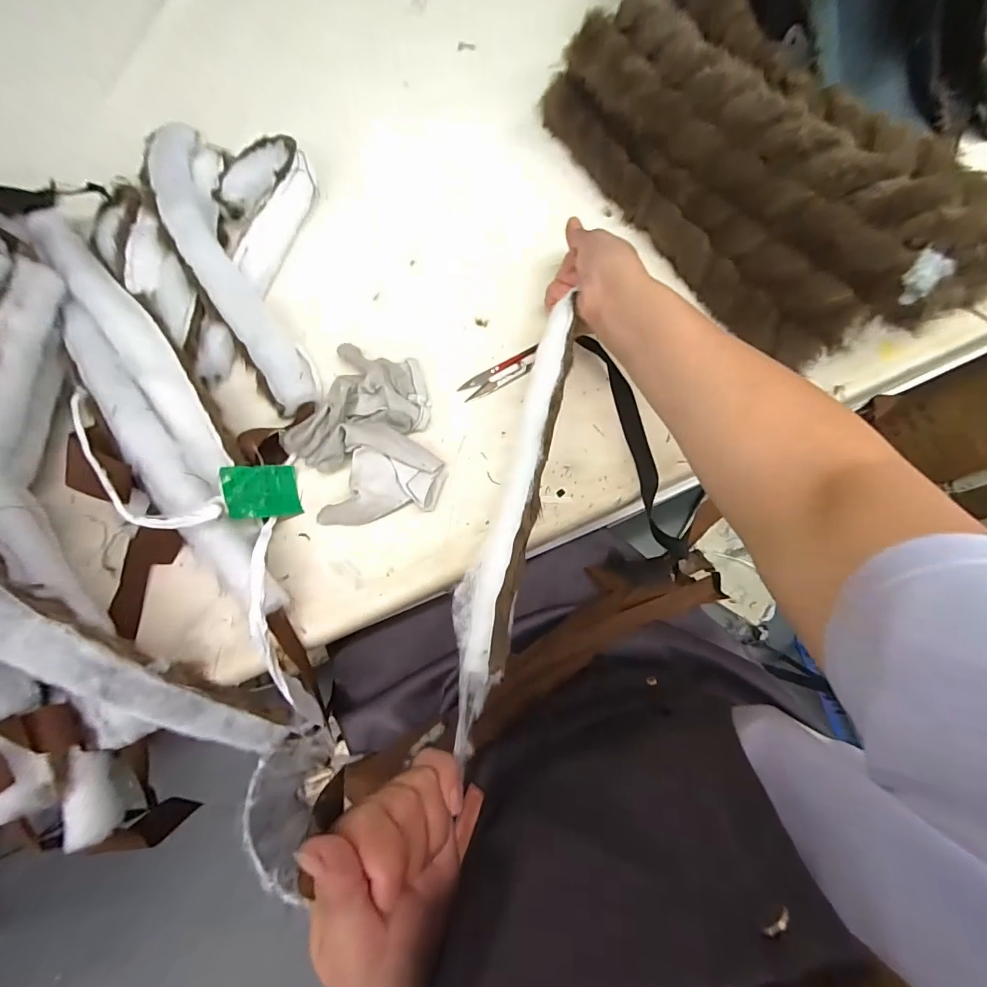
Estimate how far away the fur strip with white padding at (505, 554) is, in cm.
31.4
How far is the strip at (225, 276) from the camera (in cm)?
42.5
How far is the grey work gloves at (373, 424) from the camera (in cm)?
37.8
